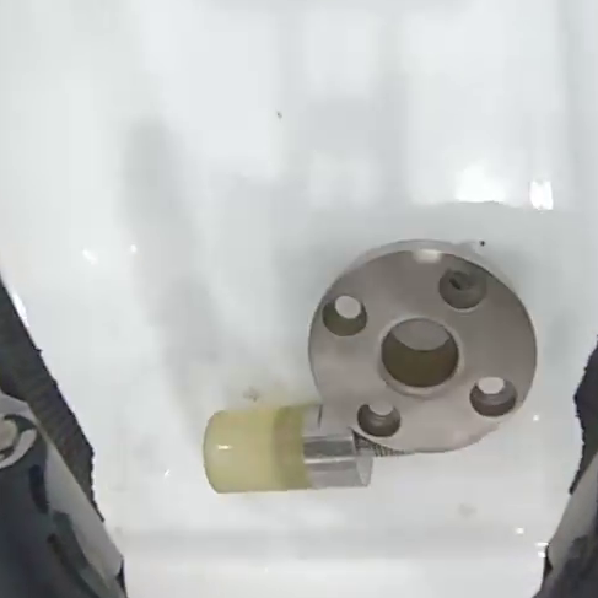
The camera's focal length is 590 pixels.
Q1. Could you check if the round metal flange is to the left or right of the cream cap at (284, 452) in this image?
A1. Right

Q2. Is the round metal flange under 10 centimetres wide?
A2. Yes

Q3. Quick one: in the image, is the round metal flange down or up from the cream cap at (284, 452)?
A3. Up

